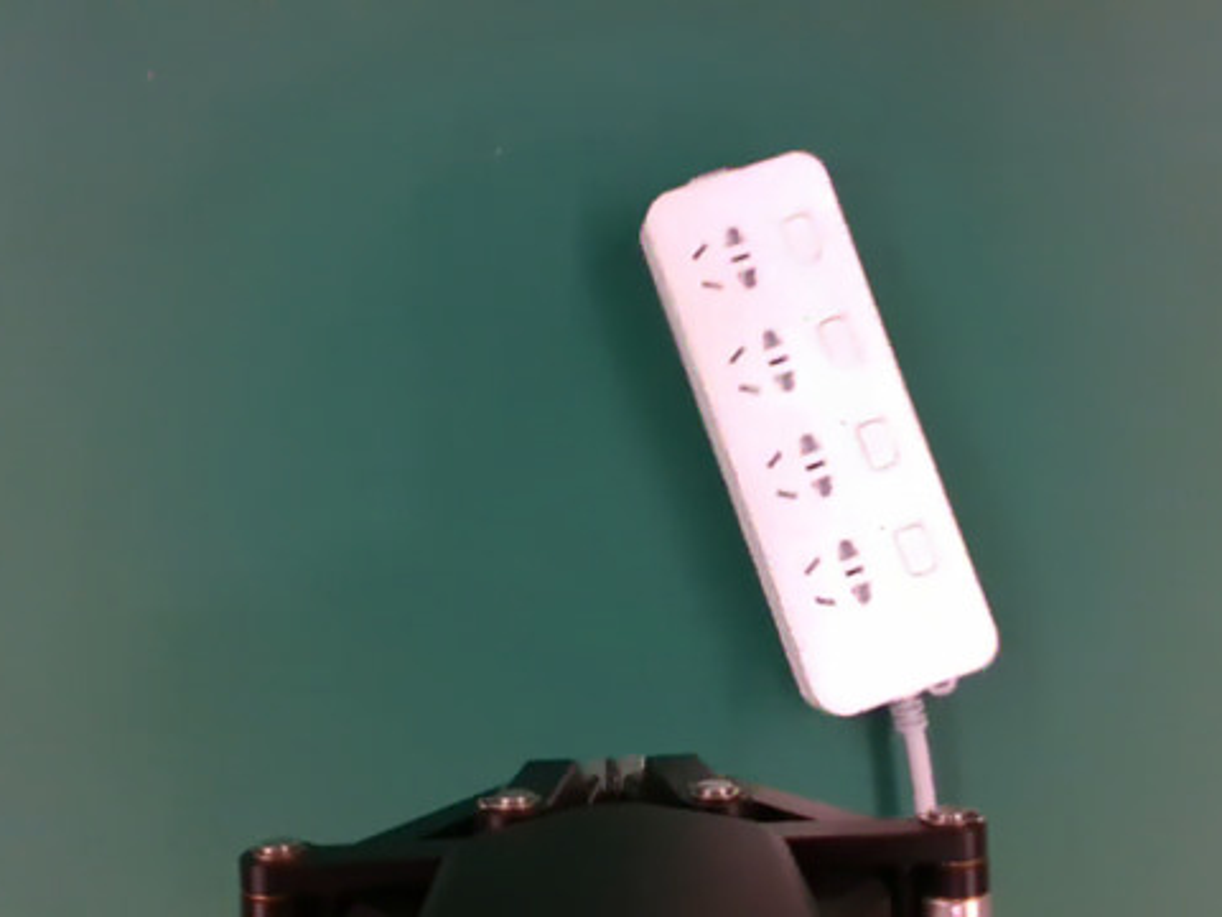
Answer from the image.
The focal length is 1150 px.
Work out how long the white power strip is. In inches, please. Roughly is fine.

Looks like 8 inches.

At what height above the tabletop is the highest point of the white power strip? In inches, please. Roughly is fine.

It reaches 1 inch.

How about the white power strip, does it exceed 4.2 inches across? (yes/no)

no

